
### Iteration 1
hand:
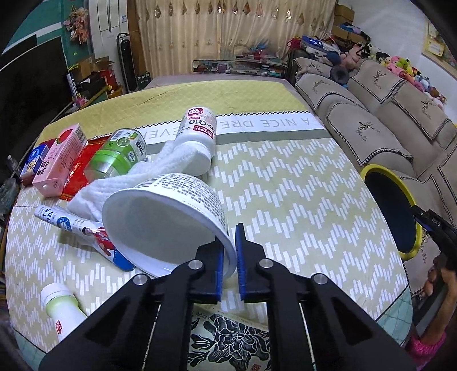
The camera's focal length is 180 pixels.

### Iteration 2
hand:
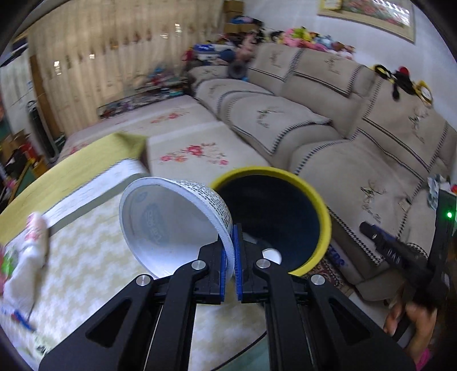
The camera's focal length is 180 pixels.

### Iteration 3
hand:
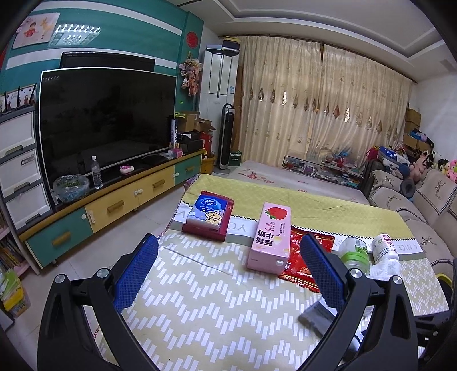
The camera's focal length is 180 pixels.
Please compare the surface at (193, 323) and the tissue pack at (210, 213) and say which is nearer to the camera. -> It's the surface at (193, 323).
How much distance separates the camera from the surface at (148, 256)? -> Depth: 9.0 centimetres.
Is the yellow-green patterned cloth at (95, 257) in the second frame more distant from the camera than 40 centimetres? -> no
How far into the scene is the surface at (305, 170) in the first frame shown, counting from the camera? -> Somewhere near 21.6 centimetres.
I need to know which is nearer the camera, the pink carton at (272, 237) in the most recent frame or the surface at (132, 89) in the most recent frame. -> It's the pink carton at (272, 237) in the most recent frame.
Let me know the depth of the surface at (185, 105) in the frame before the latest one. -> I'd say 186.2 centimetres.
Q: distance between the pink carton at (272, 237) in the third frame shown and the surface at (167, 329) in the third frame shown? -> 17.3 centimetres or so.
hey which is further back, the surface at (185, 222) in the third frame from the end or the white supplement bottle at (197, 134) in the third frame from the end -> The white supplement bottle at (197, 134) in the third frame from the end, I'd say.
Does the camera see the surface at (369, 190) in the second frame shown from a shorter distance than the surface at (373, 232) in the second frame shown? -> no
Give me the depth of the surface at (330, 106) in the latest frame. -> I'd say 218.6 centimetres.
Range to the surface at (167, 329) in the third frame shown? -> Roughly 12.8 centimetres.
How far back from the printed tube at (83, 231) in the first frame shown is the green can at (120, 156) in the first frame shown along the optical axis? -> My estimate is 4.7 centimetres.
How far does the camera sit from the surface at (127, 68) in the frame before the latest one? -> About 185.1 centimetres.
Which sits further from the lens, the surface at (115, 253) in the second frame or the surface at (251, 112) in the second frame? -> It would be the surface at (251, 112) in the second frame.
